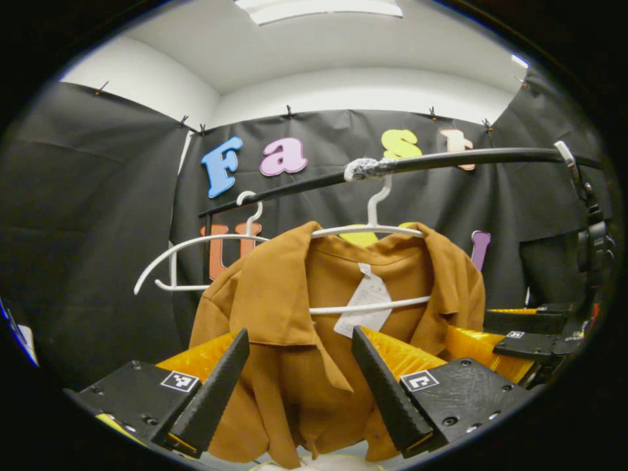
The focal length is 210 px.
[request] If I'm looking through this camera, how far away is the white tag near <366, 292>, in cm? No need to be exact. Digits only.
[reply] 21
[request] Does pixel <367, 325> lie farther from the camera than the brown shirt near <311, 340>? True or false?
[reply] true
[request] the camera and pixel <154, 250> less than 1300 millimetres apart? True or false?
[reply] true
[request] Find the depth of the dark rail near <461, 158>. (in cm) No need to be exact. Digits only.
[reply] 15
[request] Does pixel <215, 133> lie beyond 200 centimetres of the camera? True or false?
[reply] false
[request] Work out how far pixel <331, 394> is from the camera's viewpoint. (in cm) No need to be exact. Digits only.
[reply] 17
